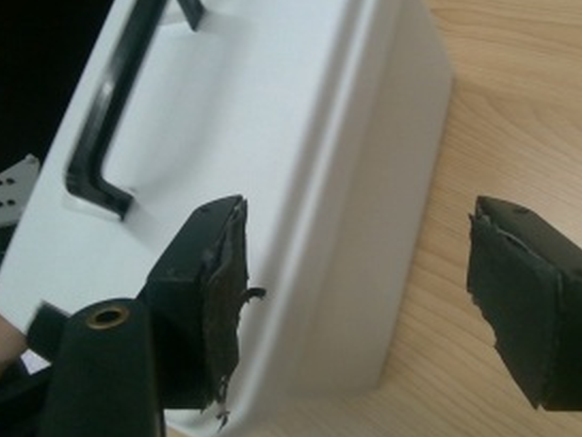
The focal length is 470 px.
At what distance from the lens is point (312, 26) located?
0.180 m

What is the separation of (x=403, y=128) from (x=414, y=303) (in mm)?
104

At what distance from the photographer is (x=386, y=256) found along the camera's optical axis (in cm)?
24.1

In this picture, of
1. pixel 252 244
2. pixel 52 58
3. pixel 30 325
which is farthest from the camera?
pixel 52 58

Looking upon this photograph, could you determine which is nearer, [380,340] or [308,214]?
[308,214]

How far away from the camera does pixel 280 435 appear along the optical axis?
295 mm

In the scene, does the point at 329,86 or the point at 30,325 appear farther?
the point at 30,325

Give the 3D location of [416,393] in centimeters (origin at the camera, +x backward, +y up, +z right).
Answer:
(-25.5, -9.6, 7.0)

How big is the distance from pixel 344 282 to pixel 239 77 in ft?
0.325

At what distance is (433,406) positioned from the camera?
248 millimetres

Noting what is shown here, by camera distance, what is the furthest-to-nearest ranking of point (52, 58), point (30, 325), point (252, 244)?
point (52, 58), point (30, 325), point (252, 244)

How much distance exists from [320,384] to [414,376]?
7.4 cm

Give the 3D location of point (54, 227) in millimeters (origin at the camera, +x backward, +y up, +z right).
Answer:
(-239, -4, -118)

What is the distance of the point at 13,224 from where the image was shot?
317 mm

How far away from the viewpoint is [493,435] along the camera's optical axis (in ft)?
0.749

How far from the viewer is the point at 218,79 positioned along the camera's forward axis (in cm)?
20.1

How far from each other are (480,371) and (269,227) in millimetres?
151

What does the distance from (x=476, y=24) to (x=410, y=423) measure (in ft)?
0.831

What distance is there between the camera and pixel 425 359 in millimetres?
257

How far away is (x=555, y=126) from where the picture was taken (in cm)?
25.2

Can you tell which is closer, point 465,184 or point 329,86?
point 329,86

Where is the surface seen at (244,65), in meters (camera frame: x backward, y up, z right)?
(-0.195, 0.065, -0.019)

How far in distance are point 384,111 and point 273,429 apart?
0.211 metres
